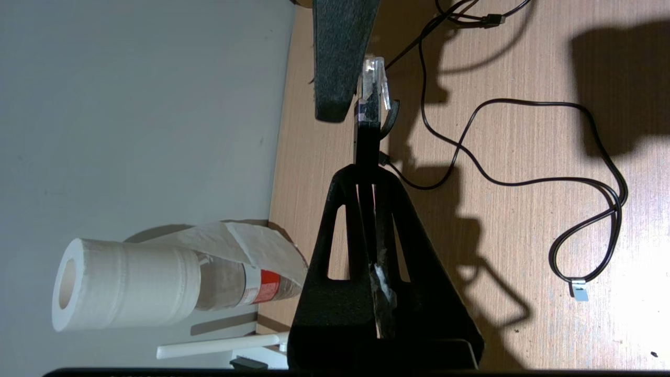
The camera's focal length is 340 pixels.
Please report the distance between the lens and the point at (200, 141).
18.9 in
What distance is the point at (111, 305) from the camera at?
11.2 in
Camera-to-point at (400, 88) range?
18.3 in
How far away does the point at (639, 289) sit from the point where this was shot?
11.3 in
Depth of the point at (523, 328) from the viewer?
13.1 in
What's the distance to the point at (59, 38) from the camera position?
13.7 in
